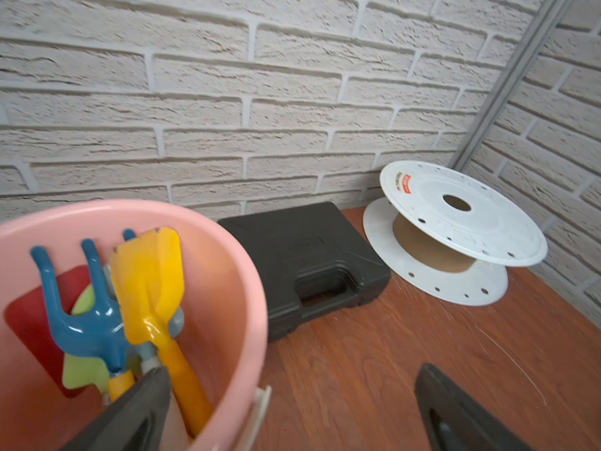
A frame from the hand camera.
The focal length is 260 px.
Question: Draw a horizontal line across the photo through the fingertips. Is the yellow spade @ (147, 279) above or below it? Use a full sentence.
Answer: The yellow spade @ (147, 279) appears above the fingertips in the photo.

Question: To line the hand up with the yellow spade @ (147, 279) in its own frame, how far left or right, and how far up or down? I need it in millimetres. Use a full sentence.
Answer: The alignment correction needed for the yellow spade @ (147, 279) in the gripper frame is 125 millimeters left and 48 millimeters down.

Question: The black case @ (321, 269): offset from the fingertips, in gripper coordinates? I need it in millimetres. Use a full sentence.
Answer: Measured from the fingertips in the end effector's frame, the black case @ (321, 269) lies 39 millimeters right, 130 millimeters down and 243 millimeters forward.

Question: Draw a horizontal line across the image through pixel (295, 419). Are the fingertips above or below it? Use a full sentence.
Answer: In the image, the fingertips are above pixel (295, 419).

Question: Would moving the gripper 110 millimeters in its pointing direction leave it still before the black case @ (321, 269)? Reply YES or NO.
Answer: YES.

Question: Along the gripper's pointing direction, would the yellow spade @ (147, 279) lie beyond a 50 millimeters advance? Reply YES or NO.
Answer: YES.

